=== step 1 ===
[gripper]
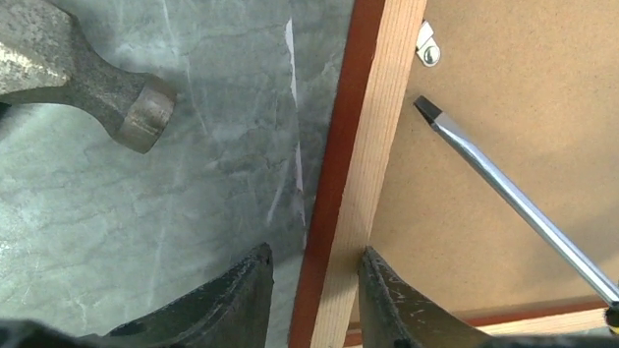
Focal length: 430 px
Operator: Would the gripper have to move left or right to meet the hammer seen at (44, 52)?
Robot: left
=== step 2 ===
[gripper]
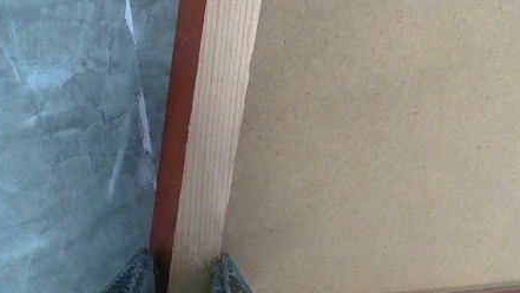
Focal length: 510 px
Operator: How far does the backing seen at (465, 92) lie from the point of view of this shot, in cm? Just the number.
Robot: 17
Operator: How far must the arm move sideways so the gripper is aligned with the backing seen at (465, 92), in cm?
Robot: 9 right
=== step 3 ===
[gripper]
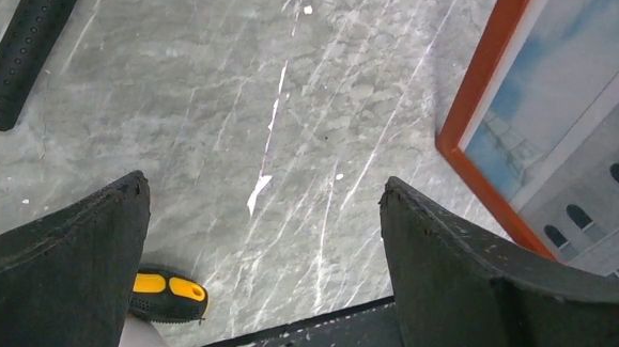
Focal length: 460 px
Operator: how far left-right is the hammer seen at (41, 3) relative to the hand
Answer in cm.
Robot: 10 left
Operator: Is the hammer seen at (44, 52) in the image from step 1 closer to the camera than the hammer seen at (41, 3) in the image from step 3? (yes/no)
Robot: Yes.
